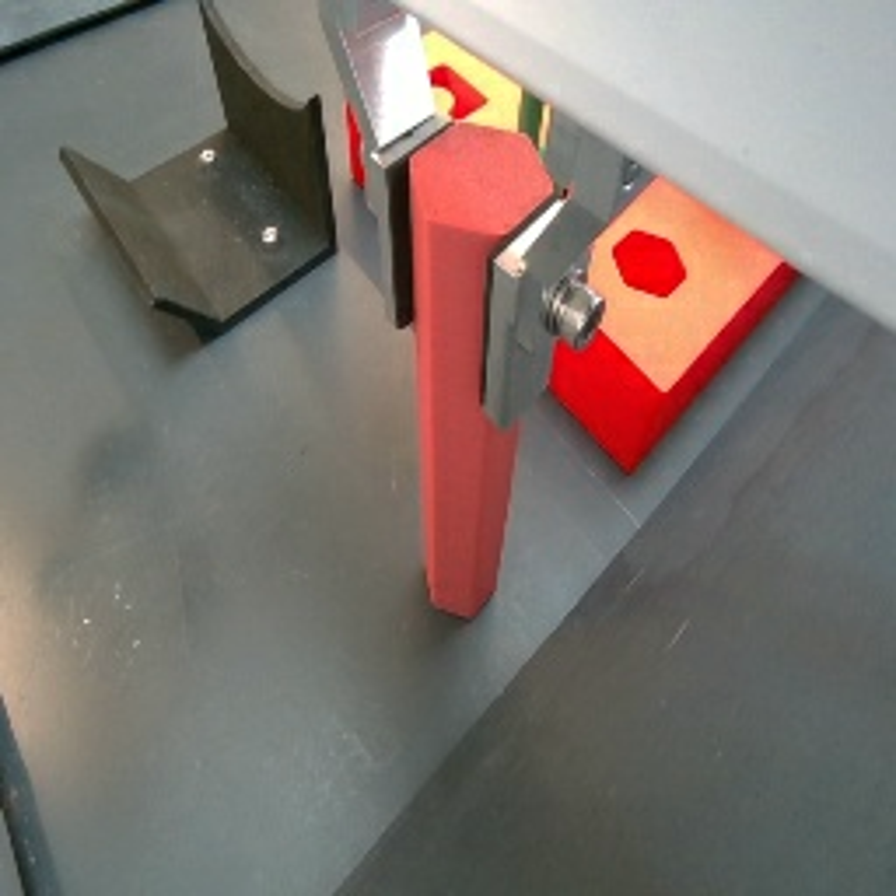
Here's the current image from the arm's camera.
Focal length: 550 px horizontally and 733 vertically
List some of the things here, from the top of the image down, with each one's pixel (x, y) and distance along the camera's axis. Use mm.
- red block with hole: [467, 89]; 324 mm
- red block with hole: [470, 187]; 124 mm
- black metal bracket: [218, 229]; 327 mm
- red block with hole: [680, 285]; 252 mm

